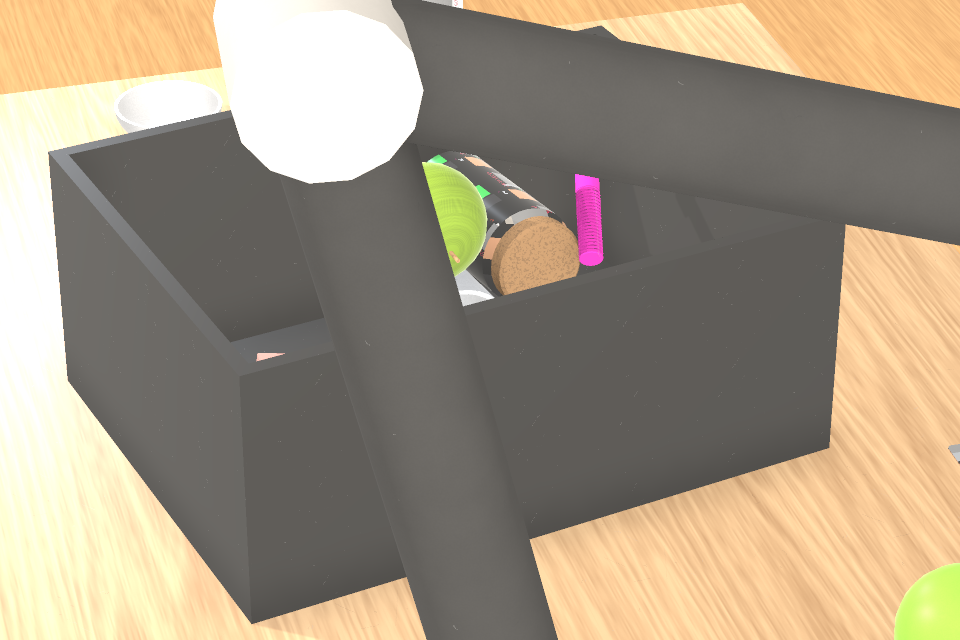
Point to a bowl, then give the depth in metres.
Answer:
(164, 104), 2.245 metres

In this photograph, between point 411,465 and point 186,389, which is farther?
point 186,389

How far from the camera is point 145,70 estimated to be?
3912 mm

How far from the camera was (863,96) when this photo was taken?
3.836 ft

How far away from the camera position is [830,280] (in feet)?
5.868

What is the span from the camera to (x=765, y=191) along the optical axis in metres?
1.156

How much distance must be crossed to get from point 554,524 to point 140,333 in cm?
27.5

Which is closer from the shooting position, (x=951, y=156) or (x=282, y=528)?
(x=951, y=156)

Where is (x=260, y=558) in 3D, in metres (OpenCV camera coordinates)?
(-0.126, 0.137, 1.678)

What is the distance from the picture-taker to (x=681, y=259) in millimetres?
1723

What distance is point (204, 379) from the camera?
65.60 inches

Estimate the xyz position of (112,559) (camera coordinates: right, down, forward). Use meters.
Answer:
(-0.220, 0.144, 1.753)

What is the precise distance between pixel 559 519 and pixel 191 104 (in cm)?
61.2

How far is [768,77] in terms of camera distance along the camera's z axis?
1.158 m

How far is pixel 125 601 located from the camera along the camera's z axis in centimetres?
171.7

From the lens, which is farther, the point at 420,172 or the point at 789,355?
the point at 789,355

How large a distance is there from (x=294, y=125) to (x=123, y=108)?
1.150 metres

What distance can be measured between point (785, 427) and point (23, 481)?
477 mm
